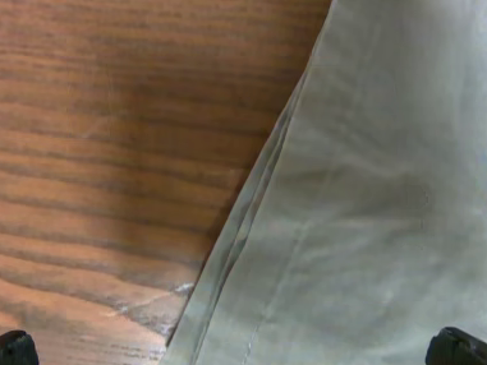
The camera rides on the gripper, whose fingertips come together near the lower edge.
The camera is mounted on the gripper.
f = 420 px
Input: Check whether the cloth seen at (436, 209) sits less than 16 cm away from the jaw tips.
1: No
2: Yes
Output: 2
